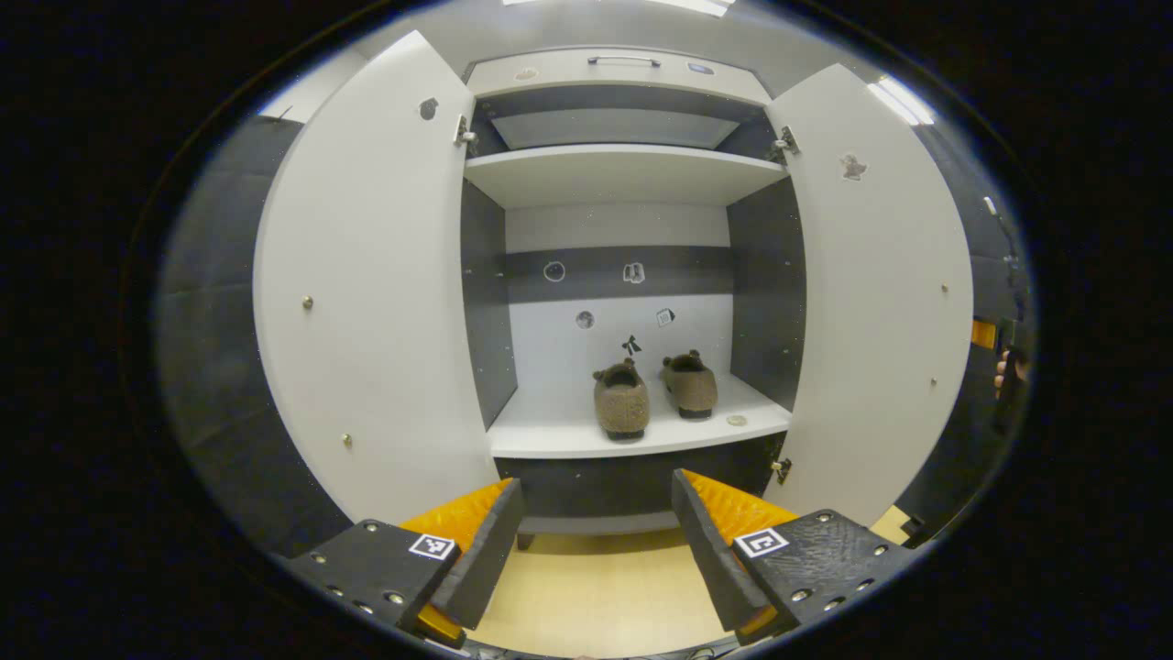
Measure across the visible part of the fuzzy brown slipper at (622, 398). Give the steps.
Physical span ~ 7.9 cm
Opposite edges: (594, 403), (648, 395)
Span in pixels = sqrt((648 - 594)**2 + (403 - 395)**2) = 55 px
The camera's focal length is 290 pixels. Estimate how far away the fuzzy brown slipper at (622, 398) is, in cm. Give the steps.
Distance from the camera = focal length * physical span / span in pixels = 290 * 7.9 / 55 = 41.7 cm
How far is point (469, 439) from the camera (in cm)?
32.1
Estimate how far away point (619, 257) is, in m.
0.61
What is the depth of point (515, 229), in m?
0.60
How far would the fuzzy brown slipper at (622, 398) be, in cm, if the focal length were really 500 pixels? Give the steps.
Distance from the camera = focal length * physical span / span in pixels = 500 * 7.9 / 55 = 71.8 cm
